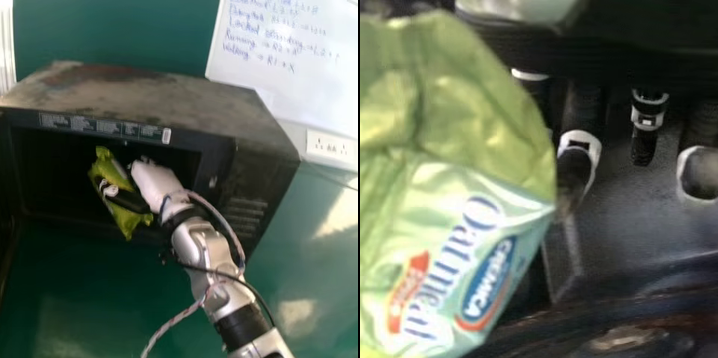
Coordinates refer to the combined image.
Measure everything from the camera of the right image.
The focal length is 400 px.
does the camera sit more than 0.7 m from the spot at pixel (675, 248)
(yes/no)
no
